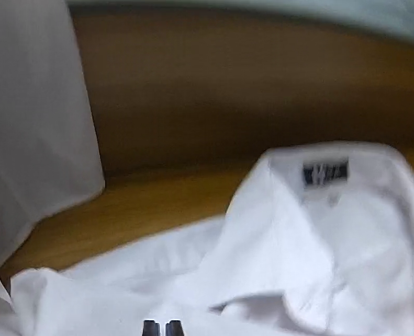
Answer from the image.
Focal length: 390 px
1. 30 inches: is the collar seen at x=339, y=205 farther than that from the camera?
no
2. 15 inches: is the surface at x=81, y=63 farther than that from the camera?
no
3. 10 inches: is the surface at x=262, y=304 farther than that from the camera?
no
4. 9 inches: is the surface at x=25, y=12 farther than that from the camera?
no
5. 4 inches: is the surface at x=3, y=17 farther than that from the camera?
yes
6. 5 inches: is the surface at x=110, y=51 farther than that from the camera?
yes
